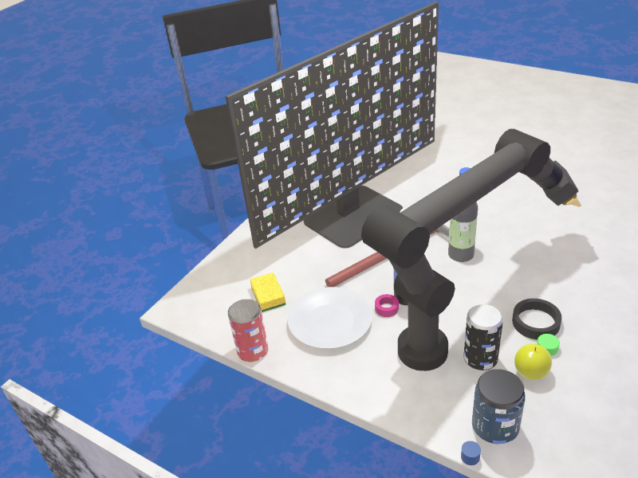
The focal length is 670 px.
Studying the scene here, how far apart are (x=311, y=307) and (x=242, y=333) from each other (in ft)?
0.68

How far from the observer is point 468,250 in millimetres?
1522

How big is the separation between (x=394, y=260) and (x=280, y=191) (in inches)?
19.27

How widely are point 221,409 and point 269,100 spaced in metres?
1.10

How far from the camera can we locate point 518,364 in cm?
124.8

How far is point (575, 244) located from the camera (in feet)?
5.11

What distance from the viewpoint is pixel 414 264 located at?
1091 mm

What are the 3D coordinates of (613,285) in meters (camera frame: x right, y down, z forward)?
(0.637, 0.101, 1.443)

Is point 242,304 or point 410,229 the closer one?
point 410,229

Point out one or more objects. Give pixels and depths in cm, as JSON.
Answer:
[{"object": "sponge", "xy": [268, 291], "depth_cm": 147.4}, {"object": "monitor", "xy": [336, 129], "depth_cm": 151.6}, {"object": "cylinder", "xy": [470, 452], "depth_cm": 113.0}, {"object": "bottle", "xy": [463, 233], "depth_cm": 148.8}]

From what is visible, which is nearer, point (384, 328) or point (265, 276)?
point (384, 328)

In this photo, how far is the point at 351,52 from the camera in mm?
1443

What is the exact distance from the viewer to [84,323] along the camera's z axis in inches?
94.70

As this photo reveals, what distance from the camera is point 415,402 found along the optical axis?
1.25 metres

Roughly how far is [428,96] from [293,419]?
3.359 feet

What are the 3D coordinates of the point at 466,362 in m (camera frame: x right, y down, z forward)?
(0.288, 0.243, 1.306)

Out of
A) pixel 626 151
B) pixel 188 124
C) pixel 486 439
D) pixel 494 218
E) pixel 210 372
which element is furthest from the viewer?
pixel 188 124

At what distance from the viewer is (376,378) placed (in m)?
1.30
